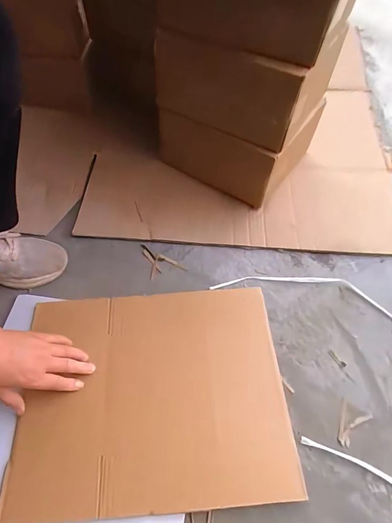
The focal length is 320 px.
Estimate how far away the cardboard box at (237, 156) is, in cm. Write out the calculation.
Edges: (159, 124), (322, 113)
True span ≈ 36.0 cm
Span in the image = sqrt((322 - 159)^2 + (124 - 113)^2) = 163 px
Distance = focal length * true span / span in the image = 320 * 36.0 / 163 = 70.7 cm
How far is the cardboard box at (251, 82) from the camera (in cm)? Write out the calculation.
Edges: (154, 51), (342, 45)
True span ≈ 35.4 cm
Span in the image = sqrt((342 - 154)^2 + (51 - 45)^2) = 188 px
Distance = focal length * true span / span in the image = 320 * 35.4 / 188 = 60.3 cm
